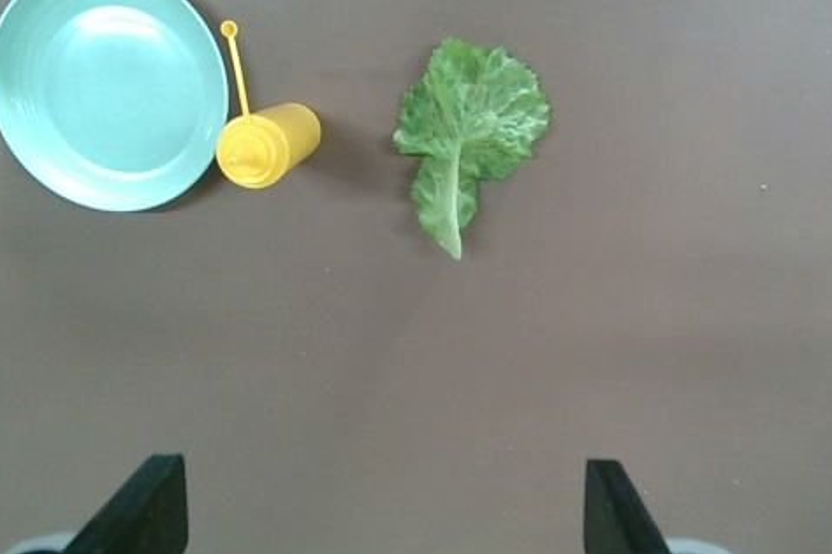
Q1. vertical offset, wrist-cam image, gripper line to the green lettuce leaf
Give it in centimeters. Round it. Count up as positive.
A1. +10

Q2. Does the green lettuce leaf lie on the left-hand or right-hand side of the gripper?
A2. right

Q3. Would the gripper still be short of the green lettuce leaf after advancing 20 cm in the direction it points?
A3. Yes.

